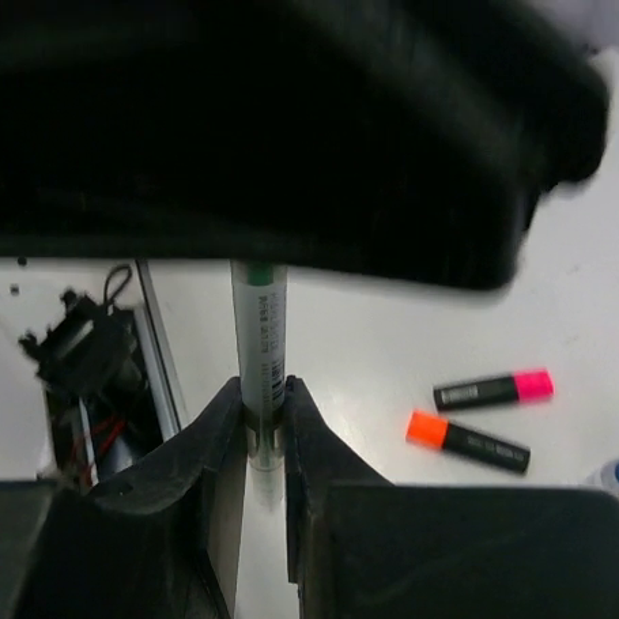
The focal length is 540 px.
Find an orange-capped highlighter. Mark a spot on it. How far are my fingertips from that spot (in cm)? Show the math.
Where the fingertips would meet: at (265, 391), depth ~ 14.9 cm
Orange-capped highlighter: at (433, 431), depth ~ 47.5 cm
Ahead = object depth - fingertip depth = 47.5 - 14.9 = 32.6 cm
Right of the fingertips ~ 13.6 cm
Down from the fingertips ~ 7.8 cm
Distance = sqrt(ahead**2 + right**2 + down**2) = sqrt(32.6**2 + 13.6**2 + 7.8**2) = 36.2 cm
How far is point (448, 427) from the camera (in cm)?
47.4
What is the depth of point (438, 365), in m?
0.52
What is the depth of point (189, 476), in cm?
8.0
